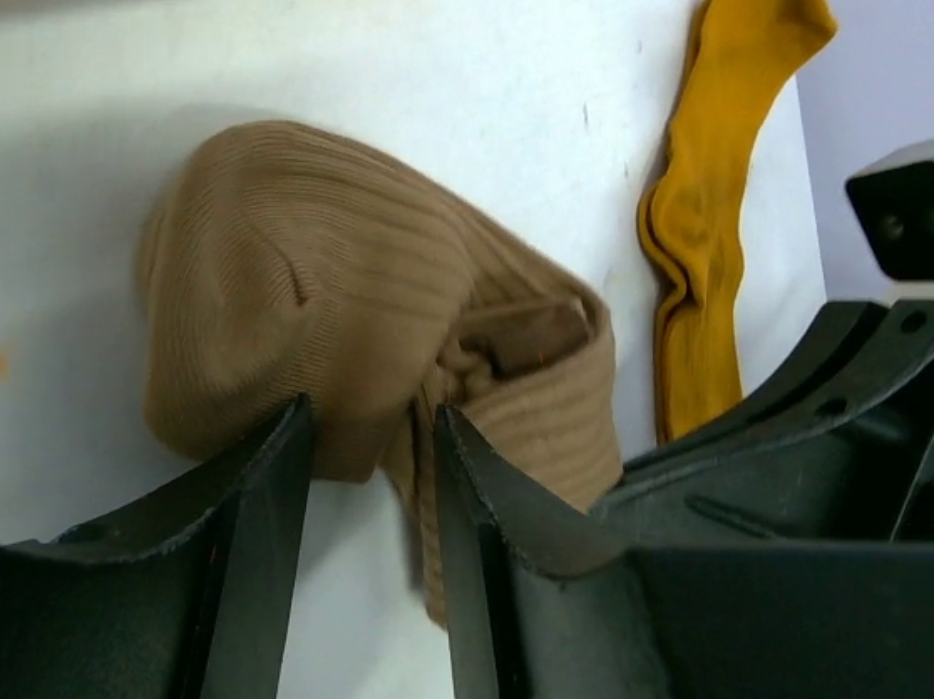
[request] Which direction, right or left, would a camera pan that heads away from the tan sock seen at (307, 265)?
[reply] right
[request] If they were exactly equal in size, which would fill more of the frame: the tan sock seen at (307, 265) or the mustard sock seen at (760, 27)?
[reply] the tan sock
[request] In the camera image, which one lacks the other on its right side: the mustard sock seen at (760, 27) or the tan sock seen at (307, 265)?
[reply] the mustard sock
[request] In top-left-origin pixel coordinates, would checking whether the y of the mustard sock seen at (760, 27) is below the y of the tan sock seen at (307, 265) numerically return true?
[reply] yes
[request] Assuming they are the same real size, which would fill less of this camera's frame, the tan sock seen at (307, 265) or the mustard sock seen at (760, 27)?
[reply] the mustard sock
